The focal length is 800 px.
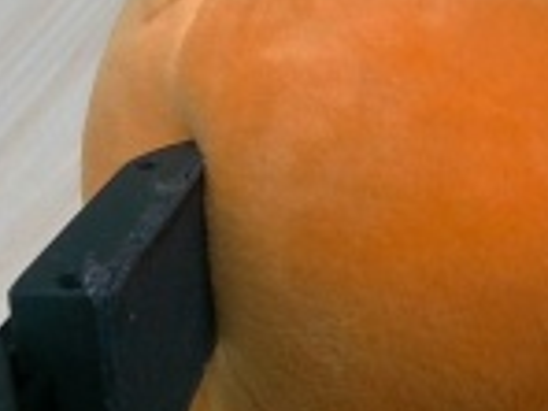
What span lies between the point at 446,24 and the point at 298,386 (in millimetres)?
39

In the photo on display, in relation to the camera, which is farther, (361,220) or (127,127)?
(127,127)

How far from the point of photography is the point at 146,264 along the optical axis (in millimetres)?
74

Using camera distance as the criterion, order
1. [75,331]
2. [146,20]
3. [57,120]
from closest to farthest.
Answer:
1. [75,331]
2. [146,20]
3. [57,120]

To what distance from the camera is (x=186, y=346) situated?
0.084 m

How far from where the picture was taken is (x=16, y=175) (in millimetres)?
236

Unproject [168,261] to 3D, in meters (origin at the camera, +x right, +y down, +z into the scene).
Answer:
(-0.009, 0.005, 0.078)

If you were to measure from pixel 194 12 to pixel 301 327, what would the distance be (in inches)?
1.47

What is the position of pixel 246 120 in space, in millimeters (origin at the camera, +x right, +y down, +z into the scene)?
(-3, -9, 82)

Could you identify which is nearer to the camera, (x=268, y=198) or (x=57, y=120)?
(x=268, y=198)

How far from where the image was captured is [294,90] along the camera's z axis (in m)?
0.079

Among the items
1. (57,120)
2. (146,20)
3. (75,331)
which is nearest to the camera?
(75,331)

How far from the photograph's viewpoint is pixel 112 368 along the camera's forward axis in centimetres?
7.0

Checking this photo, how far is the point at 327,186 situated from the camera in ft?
0.250

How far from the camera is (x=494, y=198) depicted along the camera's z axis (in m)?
0.070

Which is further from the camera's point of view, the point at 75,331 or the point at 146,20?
the point at 146,20

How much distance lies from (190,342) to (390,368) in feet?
0.069

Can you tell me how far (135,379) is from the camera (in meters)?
0.074

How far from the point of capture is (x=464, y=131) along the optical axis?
72 mm

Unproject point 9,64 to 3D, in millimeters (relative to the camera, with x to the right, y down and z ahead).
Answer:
(-81, -44, 263)
